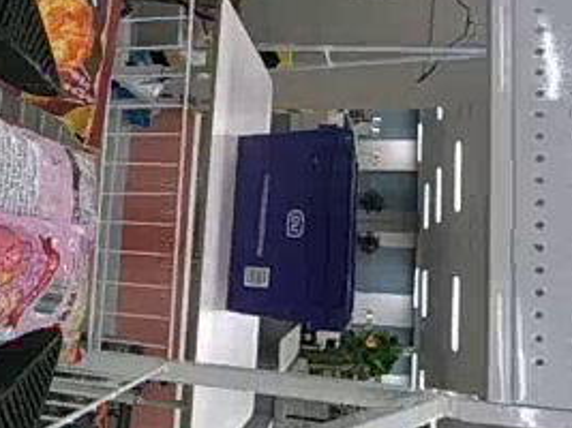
the blue box range from camera: 1.25 meters.
the blue box length: 0.50 meters.
object width the blue box: 0.33 meters.
